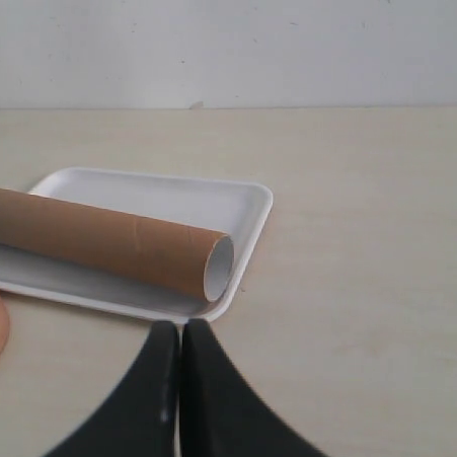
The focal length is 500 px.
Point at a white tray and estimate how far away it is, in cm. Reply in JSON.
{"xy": [236, 208], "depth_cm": 48.9}
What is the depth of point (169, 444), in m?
0.070
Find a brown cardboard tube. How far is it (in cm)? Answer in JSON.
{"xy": [186, 258], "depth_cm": 35.4}
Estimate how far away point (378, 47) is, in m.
0.596
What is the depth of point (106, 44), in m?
0.698
